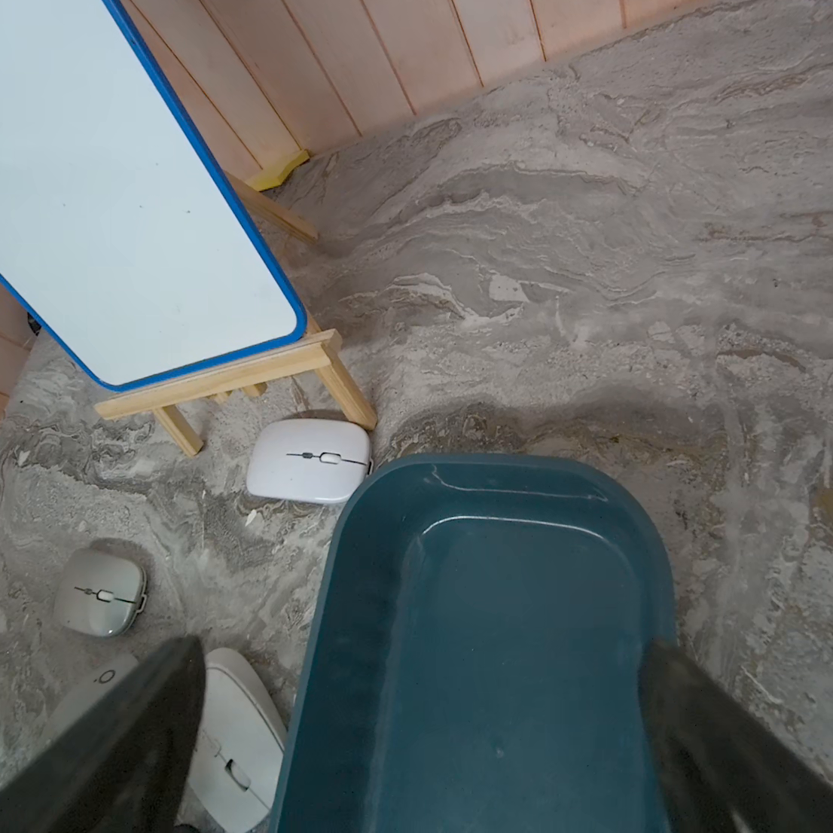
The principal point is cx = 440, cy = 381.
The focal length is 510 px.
(1) What move, in cm along the camera axes (x forward, y right, z up), would bring the gripper's fingertips exactly to the wooden easel?
Solution: 22.3, -6.9, 6.3
(2) What move, in cm along the camera axes (x forward, y right, z up), would bring the gripper's fingertips exactly to the white mouse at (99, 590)?
Solution: 32.8, -26.8, -11.7
